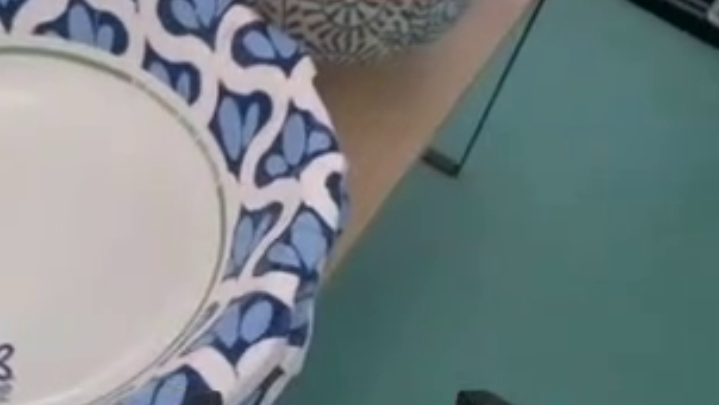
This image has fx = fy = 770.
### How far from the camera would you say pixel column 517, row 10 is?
about 0.382 m

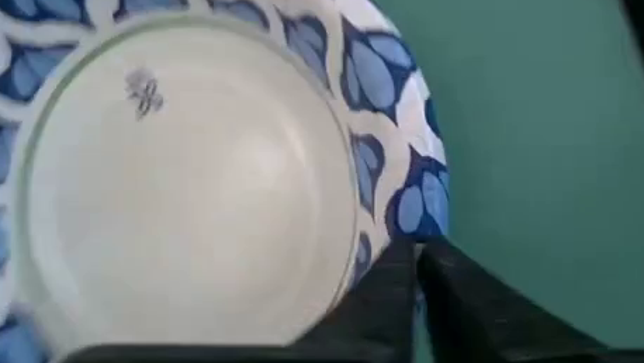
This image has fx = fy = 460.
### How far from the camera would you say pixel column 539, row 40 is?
about 0.178 m

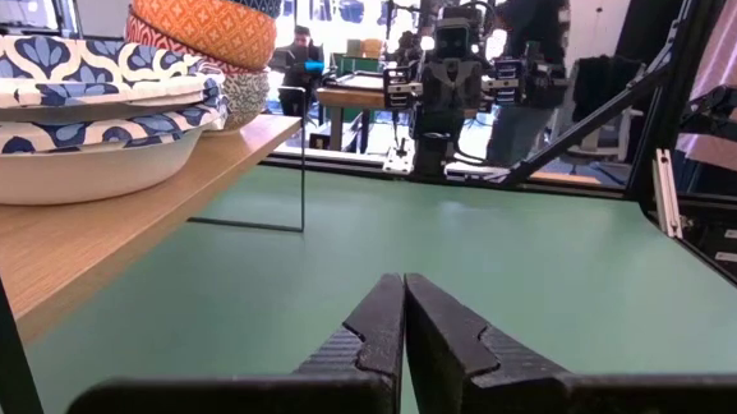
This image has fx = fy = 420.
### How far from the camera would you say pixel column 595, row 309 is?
about 0.454 m

